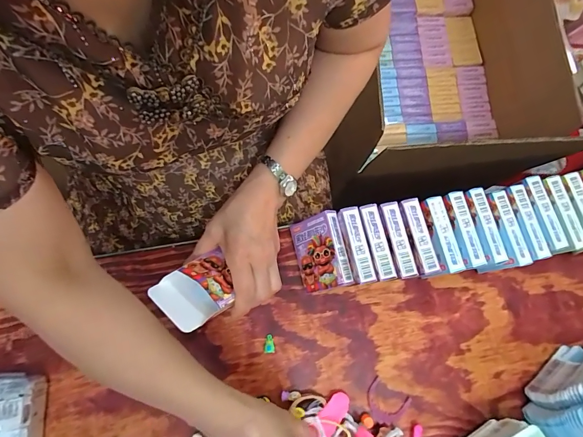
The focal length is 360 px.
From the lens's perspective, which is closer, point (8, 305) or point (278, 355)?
point (8, 305)

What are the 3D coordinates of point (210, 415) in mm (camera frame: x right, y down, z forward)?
(-73, 178, 326)

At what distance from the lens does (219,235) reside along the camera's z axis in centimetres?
39.4

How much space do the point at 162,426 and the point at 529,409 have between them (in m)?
0.450

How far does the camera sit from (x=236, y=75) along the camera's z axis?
25.7 centimetres

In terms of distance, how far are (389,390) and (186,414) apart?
0.844ft

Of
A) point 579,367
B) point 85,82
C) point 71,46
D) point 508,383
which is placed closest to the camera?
point 71,46

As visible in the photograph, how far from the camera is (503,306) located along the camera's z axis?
18.62 inches

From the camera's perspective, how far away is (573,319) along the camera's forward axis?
1.553ft

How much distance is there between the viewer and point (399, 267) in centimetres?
41.9

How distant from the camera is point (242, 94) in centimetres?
26.9

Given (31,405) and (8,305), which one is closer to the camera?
(8,305)

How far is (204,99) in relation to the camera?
0.862 ft

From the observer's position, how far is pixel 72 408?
1.480 ft

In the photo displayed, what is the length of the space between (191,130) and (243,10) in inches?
3.95

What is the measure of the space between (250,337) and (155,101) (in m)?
0.322

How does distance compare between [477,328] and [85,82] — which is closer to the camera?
[85,82]

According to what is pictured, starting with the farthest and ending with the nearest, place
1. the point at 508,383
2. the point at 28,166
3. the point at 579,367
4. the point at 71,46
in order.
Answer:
1. the point at 508,383
2. the point at 579,367
3. the point at 28,166
4. the point at 71,46

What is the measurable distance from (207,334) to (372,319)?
21.5cm

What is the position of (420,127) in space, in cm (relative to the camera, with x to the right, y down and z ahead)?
(27.9, -19.8, 78.4)

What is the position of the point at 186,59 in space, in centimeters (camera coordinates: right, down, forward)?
(-6.9, -10.5, 23.9)

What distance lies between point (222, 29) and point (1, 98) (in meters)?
0.137

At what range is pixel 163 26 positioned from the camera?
22.1cm
